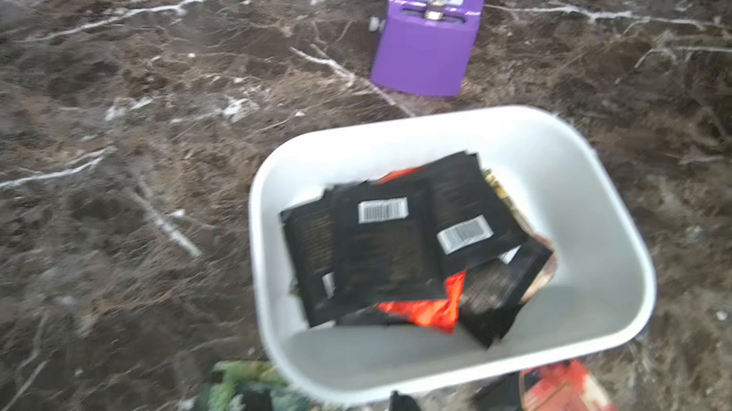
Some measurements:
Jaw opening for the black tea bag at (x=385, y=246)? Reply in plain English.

A grasp on the black tea bag at (x=385, y=246) requires a jaw opening of about 72mm.

